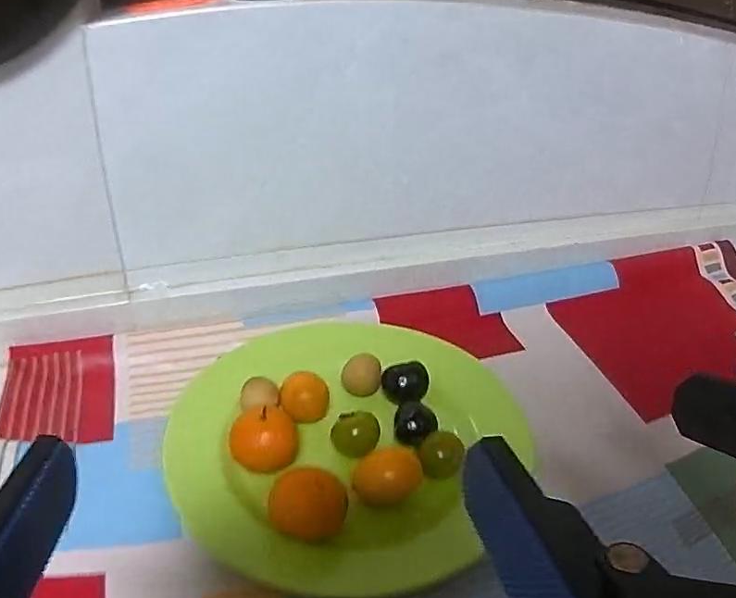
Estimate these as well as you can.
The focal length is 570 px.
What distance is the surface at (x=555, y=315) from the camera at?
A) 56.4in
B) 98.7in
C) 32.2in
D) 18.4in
D)
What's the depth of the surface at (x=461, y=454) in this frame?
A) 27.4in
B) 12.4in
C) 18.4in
B)
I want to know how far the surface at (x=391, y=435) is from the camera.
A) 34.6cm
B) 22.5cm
A)
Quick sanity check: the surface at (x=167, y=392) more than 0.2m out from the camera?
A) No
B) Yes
B)
